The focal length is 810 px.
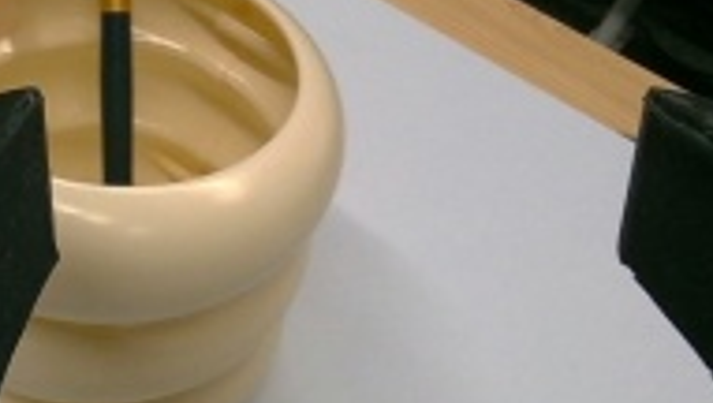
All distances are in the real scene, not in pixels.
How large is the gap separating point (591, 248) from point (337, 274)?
0.102 meters

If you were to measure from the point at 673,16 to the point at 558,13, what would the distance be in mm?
379

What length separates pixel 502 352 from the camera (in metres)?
0.271

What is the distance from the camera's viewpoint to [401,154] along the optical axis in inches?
12.64

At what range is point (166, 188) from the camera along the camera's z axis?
0.487 feet

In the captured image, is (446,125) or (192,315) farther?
(446,125)

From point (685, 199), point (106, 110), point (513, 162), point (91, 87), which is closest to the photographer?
point (685, 199)

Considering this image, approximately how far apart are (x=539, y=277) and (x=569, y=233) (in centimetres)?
2.9

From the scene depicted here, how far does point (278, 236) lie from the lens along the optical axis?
6.38 inches

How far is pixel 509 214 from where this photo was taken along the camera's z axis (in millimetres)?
315

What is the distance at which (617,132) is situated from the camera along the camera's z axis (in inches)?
16.03

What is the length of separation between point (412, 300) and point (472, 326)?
0.021m

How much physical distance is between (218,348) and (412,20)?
24.4cm

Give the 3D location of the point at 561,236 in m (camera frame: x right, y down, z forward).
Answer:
(0.075, 0.012, 0.314)

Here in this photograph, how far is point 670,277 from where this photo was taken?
0.097 metres

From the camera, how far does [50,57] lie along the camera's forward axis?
20.8cm

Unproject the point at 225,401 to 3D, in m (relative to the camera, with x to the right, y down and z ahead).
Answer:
(-0.033, 0.049, 0.206)

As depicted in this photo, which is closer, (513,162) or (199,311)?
(199,311)

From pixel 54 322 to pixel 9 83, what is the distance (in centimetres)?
7.7

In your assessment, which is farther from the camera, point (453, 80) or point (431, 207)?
point (453, 80)

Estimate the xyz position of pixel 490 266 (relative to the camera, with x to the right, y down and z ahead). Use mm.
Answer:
(46, 22, 294)

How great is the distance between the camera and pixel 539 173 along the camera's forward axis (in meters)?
0.335

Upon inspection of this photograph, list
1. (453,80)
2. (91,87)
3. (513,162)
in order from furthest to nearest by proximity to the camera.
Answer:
1. (453,80)
2. (513,162)
3. (91,87)
